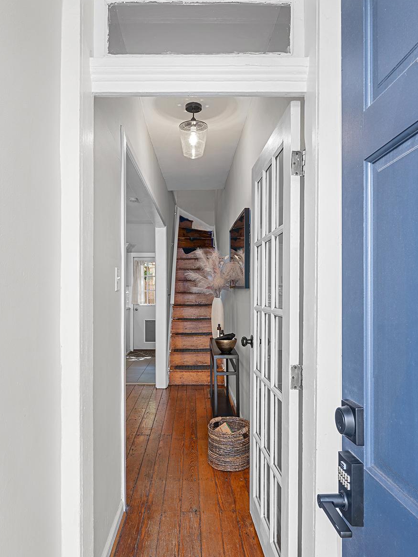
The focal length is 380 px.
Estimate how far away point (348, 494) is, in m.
0.595
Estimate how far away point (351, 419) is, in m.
0.657
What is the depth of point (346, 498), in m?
0.595
